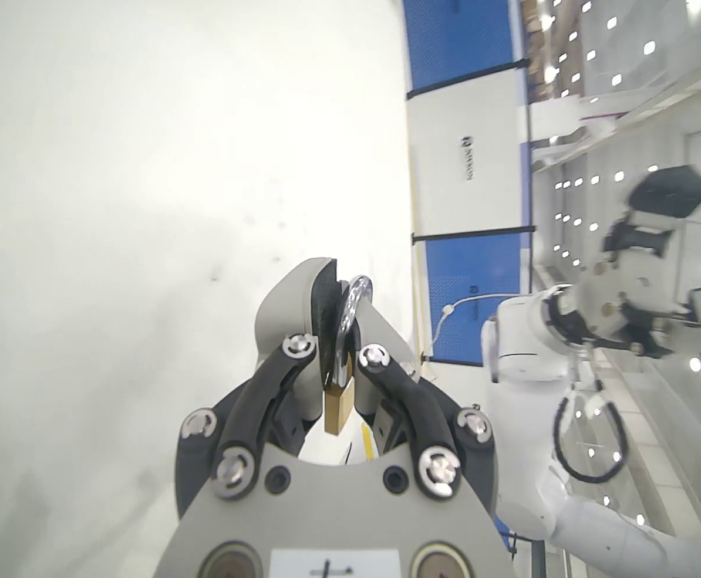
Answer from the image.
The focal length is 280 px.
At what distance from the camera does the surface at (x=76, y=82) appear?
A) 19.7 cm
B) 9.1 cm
B) 9.1 cm
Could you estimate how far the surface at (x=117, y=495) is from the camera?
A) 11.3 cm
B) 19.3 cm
A) 11.3 cm
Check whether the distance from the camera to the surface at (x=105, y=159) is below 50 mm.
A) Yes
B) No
B) No
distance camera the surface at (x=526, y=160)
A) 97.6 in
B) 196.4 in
A) 97.6 in
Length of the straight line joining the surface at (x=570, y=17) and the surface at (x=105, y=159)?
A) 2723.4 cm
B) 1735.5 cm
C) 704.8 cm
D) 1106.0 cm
C) 704.8 cm
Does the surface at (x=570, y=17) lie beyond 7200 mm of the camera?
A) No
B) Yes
A) No
